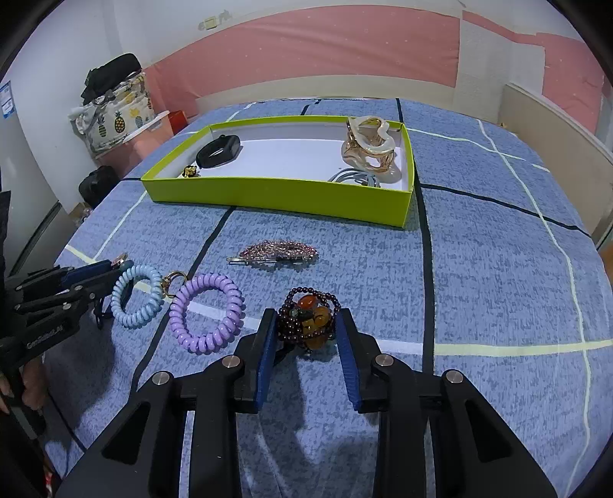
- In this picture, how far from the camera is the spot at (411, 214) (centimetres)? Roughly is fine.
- 17 centimetres
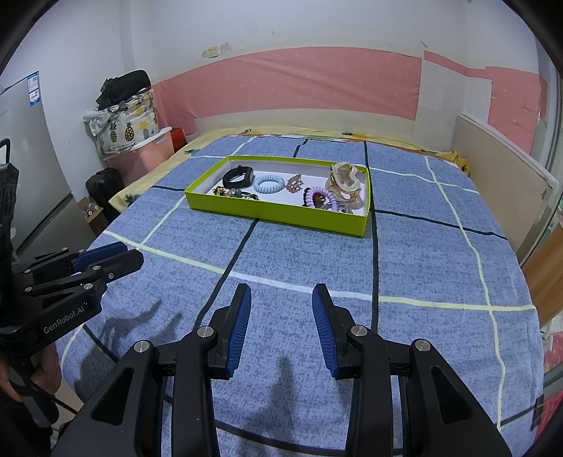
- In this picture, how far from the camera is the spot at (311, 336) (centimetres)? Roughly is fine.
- 18 centimetres
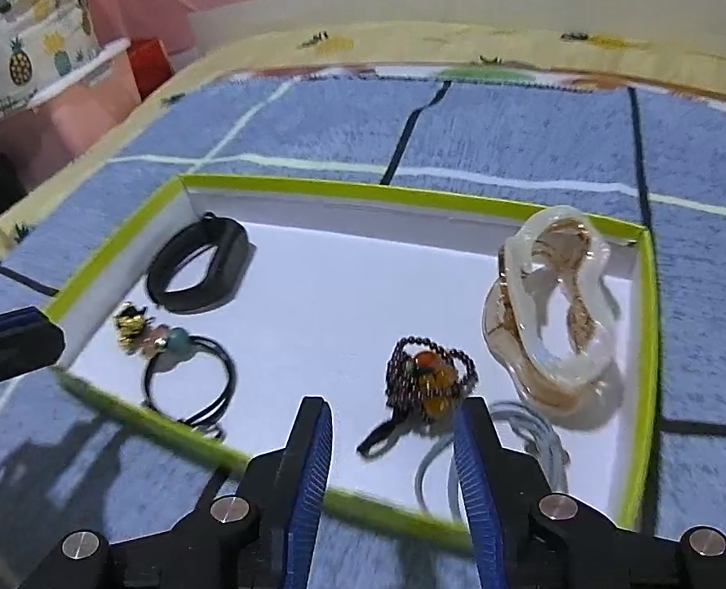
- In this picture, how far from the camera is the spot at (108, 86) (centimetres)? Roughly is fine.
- 124 centimetres
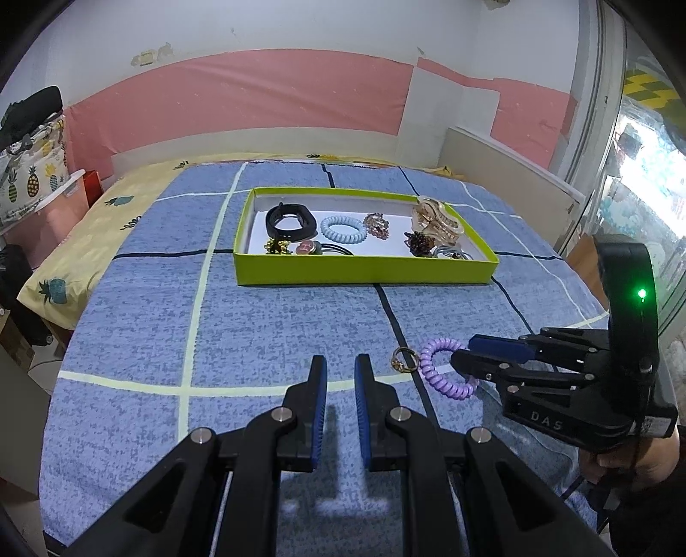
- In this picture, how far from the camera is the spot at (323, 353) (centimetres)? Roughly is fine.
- 18 centimetres
